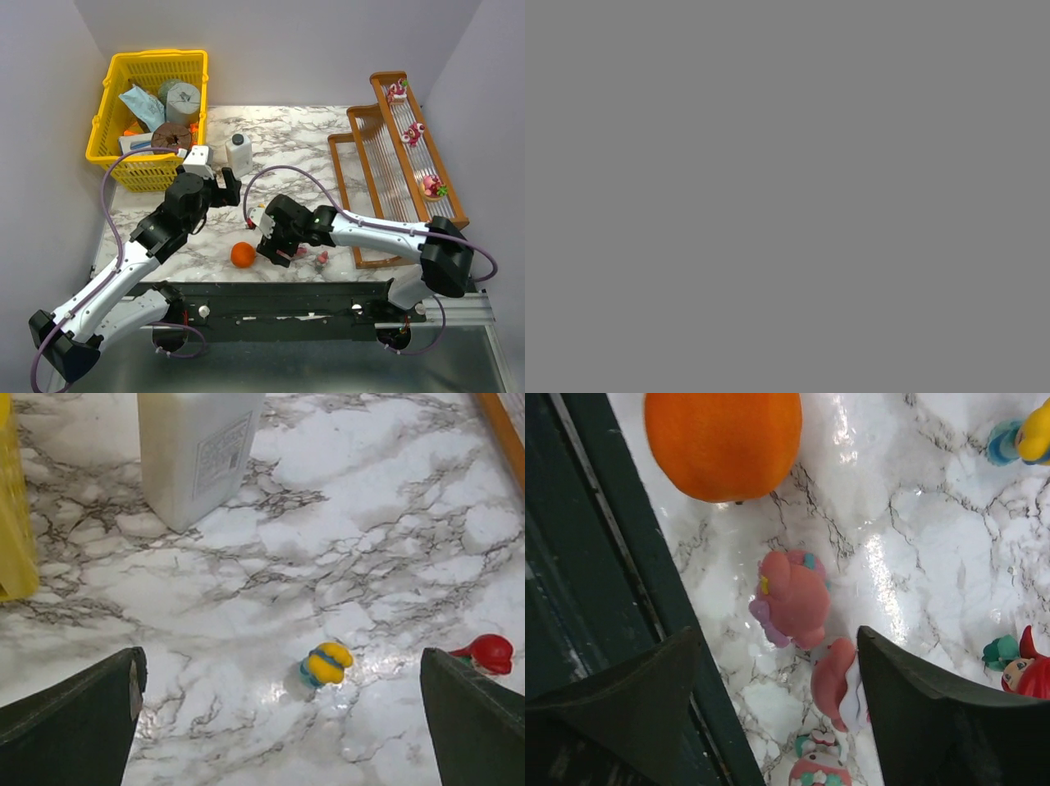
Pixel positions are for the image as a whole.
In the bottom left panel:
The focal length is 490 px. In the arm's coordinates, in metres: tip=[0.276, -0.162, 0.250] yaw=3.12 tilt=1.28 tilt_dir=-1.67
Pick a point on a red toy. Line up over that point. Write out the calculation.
Red toy: at (487, 653)
Where the gripper would land: (212, 744)
Gap right in the image ~ 0.209 m
Gap up in the image ~ 0.071 m
Image right, in the arm's axes = (cos(yaw), sin(yaw)) = (cos(3.12), sin(3.12)) = (-1.000, 0.022)
Image up, in the arm's axes = (-sin(yaw), cos(yaw)) = (-0.022, -1.000)
Move = gap right * image right + gap up * image up = 0.209 * (-1.000, 0.022) + 0.071 * (-0.022, -1.000) = (-0.211, -0.066) m
Goal = tip + move = (0.276, -0.162) + (-0.211, -0.066) = (0.065, -0.228) m
Distance to move = sqrt((-0.211)**2 + (-0.066)**2) = 0.221 m
Already lined up (within 0.02 m)? 0.221 >= 0.02, so no
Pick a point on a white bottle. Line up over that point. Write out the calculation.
White bottle: at (201, 411)
Where the gripper would land: (212, 744)
Gap right in the image ~ -0.031 m
Gap up in the image ~ 0.165 m
Image right, in the arm's axes = (cos(yaw), sin(yaw)) = (cos(3.12), sin(3.12)) = (-1.000, 0.022)
Image up, in the arm's axes = (-sin(yaw), cos(yaw)) = (-0.022, -1.000)
Move = gap right * image right + gap up * image up = -0.031 * (-1.000, 0.022) + 0.165 * (-0.022, -1.000) = (0.027, -0.166) m
Goal = tip + move = (0.276, -0.162) + (0.027, -0.166) = (0.303, -0.328) m
Distance to move = sqrt(0.027**2 + (-0.166)**2) = 0.168 m
Already lined up (within 0.02 m)? 0.168 >= 0.02, so no
